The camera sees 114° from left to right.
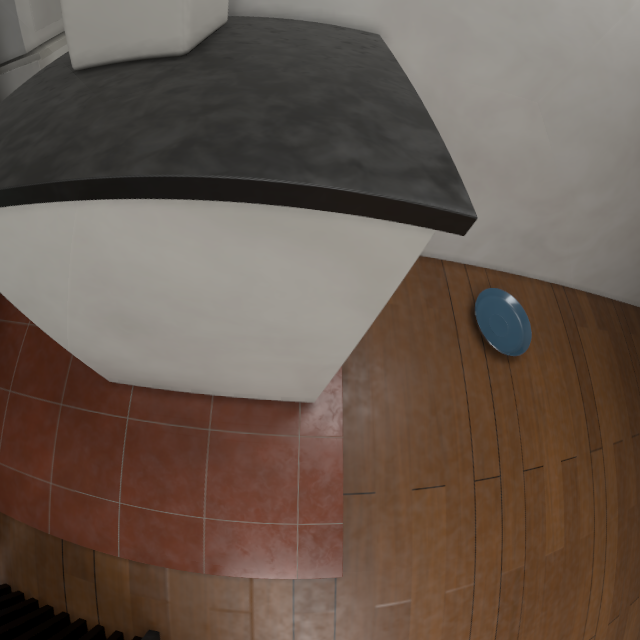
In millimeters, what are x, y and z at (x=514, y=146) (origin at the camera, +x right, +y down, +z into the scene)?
(700, -624, 893)

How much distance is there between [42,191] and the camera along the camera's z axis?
0.223 m

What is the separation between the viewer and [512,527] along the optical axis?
3.197ft

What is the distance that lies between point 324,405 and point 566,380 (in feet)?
4.349

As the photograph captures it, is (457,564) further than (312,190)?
Yes

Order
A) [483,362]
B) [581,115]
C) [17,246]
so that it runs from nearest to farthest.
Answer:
[17,246]
[581,115]
[483,362]

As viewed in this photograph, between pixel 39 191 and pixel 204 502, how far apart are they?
3.169 feet

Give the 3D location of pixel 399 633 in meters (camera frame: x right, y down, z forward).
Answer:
(0.287, 1.130, 0.741)

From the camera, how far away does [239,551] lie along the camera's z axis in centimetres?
81.4

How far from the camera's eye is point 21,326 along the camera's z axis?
968mm

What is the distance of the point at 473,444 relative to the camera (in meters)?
1.122

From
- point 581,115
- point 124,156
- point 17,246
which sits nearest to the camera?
point 124,156

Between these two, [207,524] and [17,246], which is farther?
[207,524]

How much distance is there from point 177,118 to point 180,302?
27.9 cm

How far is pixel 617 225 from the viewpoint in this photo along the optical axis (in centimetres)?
112.7

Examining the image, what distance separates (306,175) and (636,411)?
2.525 metres

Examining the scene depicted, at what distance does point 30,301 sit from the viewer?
458 millimetres

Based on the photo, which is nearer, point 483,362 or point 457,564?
point 457,564

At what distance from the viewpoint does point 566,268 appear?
1508 millimetres

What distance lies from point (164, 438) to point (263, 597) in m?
0.633

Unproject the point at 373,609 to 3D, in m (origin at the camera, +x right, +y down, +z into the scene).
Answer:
(0.185, 1.003, 0.785)

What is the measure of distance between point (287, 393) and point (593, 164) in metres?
1.494

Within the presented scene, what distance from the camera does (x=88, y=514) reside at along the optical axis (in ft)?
2.457
